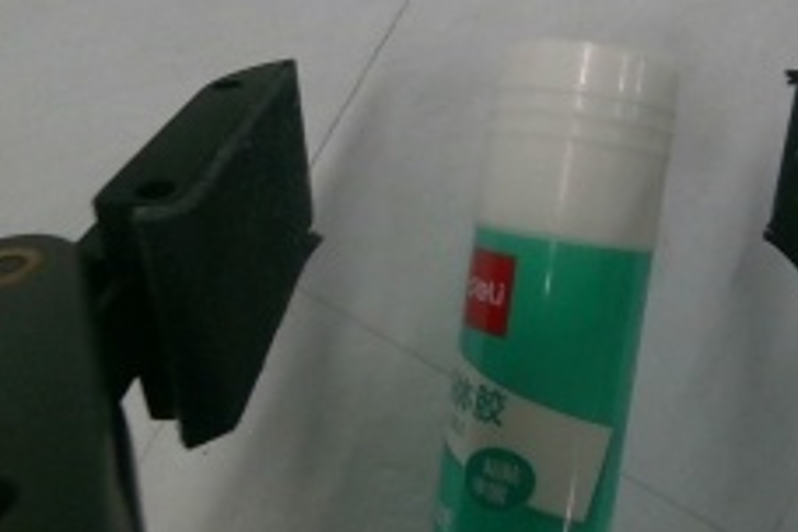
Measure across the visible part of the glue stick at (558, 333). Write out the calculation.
True size ≈ 2.3 cm
Edges: (463, 319), (639, 346)
Size in the image = sqrt((639 - 463)^2 + (346 - 319)^2) = 178 px
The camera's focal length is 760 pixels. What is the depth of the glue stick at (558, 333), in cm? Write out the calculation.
Distance from the camera = focal length * true size / size in the image = 760 * 2.3 / 178 = 9.8 cm
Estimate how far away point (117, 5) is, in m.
0.122
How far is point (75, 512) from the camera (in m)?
0.048
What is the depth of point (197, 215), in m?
0.073
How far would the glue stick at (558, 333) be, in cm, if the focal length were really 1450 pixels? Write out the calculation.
Distance from the camera = focal length * true size / size in the image = 1450 * 2.3 / 178 = 18.7 cm
